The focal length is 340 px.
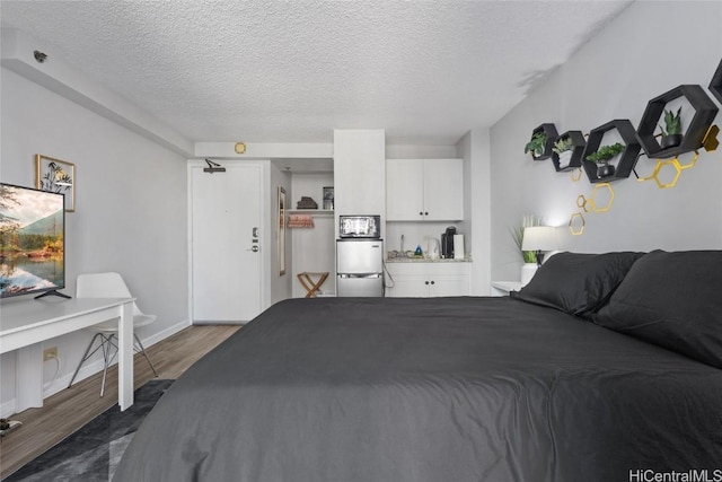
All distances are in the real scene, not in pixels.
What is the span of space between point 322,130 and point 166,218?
7.17ft

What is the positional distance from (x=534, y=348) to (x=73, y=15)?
300cm

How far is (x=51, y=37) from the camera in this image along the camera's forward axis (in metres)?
2.20

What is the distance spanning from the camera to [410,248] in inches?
194

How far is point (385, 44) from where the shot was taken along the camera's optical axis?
7.58 ft

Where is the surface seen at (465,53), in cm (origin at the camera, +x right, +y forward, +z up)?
(76, 244, 136)

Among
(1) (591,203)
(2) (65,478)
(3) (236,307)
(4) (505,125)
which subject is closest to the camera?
(2) (65,478)

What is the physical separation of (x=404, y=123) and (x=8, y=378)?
3.97 metres

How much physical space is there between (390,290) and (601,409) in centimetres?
326

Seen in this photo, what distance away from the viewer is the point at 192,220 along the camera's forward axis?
15.4ft

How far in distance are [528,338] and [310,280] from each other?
449cm

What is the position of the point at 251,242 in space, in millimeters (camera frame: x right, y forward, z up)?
(-1556, 4746, -16)

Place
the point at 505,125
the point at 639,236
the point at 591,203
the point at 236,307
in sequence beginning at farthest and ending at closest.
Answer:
the point at 236,307, the point at 505,125, the point at 591,203, the point at 639,236

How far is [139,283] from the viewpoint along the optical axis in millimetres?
3543

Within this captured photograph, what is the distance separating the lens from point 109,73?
8.77 ft

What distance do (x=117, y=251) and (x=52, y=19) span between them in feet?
6.29

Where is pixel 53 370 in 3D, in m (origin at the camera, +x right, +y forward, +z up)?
(-2.30, 2.51, -0.97)

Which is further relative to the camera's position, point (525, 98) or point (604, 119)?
point (525, 98)

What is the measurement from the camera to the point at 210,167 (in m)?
4.65

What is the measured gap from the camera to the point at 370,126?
3.98 meters

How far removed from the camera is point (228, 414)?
0.90 metres

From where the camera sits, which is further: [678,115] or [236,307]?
[236,307]

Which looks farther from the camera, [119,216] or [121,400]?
[119,216]
